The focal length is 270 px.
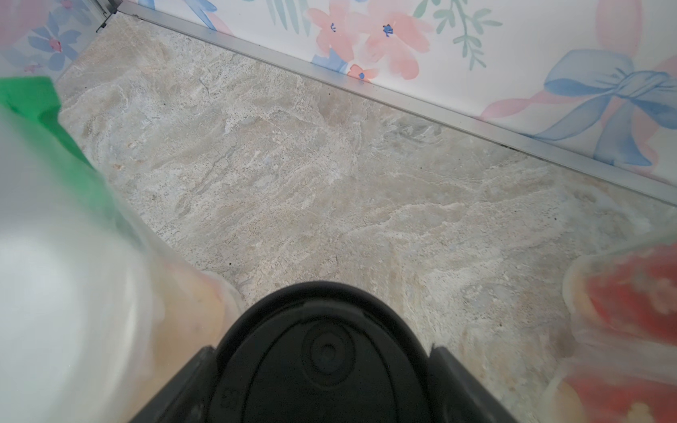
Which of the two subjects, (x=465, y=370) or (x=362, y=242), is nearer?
(x=465, y=370)

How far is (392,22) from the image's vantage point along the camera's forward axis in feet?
0.965

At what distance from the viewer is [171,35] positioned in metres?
0.376

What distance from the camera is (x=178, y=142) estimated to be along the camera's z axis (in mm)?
323

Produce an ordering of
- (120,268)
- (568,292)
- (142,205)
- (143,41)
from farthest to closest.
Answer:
1. (143,41)
2. (142,205)
3. (568,292)
4. (120,268)

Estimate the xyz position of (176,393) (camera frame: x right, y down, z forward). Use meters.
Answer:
(-0.043, 0.045, 0.071)

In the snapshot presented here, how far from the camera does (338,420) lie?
0.086 metres

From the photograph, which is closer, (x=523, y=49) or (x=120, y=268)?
(x=120, y=268)

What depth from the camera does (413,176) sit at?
0.311 metres

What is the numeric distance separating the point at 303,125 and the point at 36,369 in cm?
29.1

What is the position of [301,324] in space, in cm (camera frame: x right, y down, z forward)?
(-1.3, 3.6, 9.3)

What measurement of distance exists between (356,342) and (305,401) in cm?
2.3

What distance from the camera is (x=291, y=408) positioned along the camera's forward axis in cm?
8.6

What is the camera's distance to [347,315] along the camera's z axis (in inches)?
3.76

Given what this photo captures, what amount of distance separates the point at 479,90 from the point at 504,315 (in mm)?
232

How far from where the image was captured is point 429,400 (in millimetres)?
92

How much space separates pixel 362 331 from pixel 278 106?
30.7 cm

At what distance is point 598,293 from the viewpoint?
236 mm

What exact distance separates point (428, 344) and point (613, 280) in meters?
0.155

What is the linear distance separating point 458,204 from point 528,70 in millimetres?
144

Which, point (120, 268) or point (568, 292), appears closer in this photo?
point (120, 268)

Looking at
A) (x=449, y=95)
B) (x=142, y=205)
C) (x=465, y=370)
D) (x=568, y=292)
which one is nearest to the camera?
(x=465, y=370)

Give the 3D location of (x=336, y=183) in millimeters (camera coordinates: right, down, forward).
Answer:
(-4, -30, 307)
